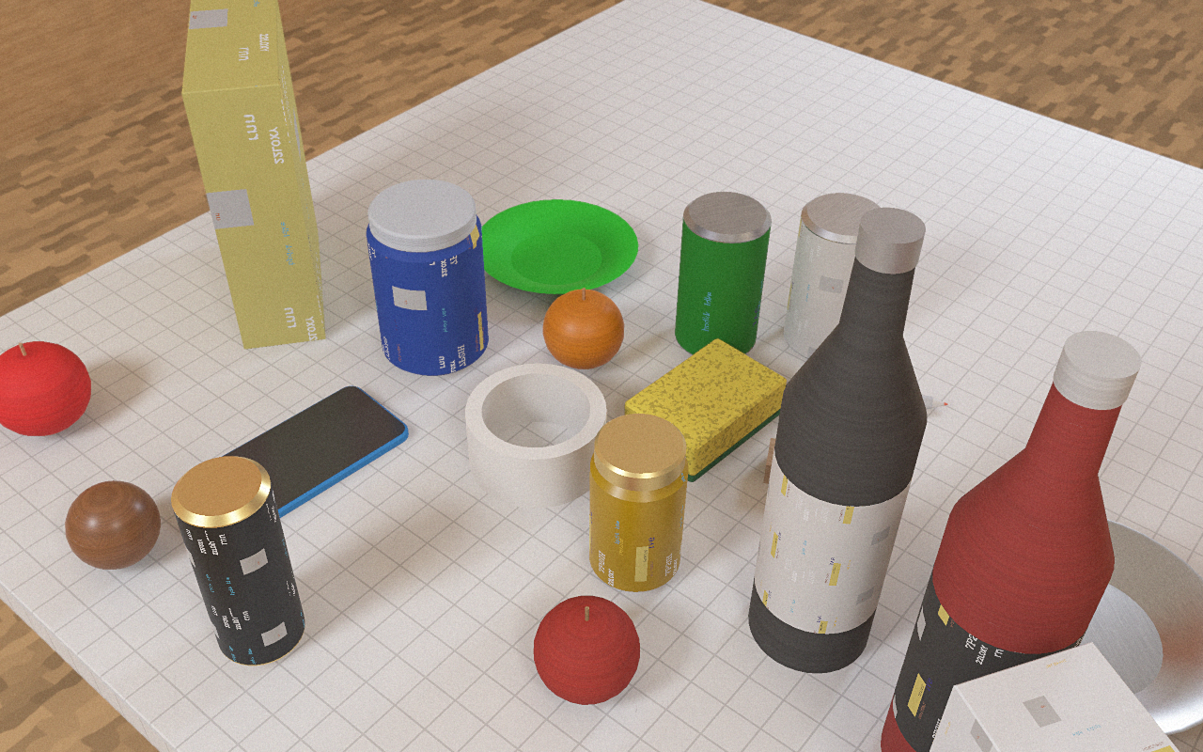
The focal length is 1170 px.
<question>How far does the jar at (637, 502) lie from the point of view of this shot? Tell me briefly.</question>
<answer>The jar at (637, 502) sits 694 mm from the camera.</answer>
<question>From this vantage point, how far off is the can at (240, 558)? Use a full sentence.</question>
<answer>The range from the camera to the can at (240, 558) is 644 mm.</answer>
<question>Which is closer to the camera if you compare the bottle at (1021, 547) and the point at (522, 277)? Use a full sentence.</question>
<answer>For the bottle at (1021, 547) versus the point at (522, 277), closer to the camera is the bottle at (1021, 547).</answer>
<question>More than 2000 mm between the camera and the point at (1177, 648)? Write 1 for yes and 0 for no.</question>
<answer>0</answer>
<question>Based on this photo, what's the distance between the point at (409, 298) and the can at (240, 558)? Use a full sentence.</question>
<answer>The direct distance between the point at (409, 298) and the can at (240, 558) works out to 272 mm.</answer>
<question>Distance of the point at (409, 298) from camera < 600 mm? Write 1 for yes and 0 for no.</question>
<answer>0</answer>
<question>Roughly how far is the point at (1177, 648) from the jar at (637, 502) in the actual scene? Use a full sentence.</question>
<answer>distance from the point at (1177, 648) to the jar at (637, 502) is roughly 347 mm</answer>
